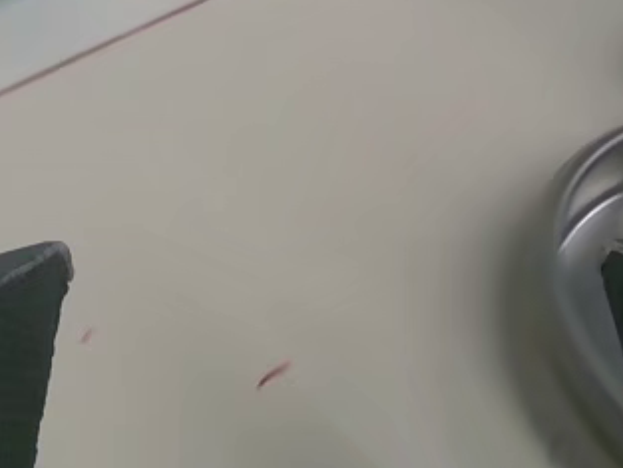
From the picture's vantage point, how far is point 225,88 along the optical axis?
25.1 centimetres

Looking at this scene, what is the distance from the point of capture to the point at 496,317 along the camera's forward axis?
0.632 feet

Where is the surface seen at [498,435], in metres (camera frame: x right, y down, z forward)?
(0.040, 0.043, 0.173)

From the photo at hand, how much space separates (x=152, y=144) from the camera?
0.768 ft

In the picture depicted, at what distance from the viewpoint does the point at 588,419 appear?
17.5cm

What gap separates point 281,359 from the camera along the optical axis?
7.31 inches

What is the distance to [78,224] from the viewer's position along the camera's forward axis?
0.701ft

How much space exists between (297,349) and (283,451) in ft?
0.085

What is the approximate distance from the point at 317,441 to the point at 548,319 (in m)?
0.057

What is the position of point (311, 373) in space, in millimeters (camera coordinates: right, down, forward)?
(0, 32, 183)

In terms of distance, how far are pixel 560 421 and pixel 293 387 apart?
0.059 m

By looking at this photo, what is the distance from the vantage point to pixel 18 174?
0.741 feet

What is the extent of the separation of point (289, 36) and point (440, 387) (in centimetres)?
14.1

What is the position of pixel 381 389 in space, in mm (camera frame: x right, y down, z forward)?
(16, 35, 181)

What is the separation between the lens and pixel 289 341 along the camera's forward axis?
0.189 metres

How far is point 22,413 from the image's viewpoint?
8.3 centimetres
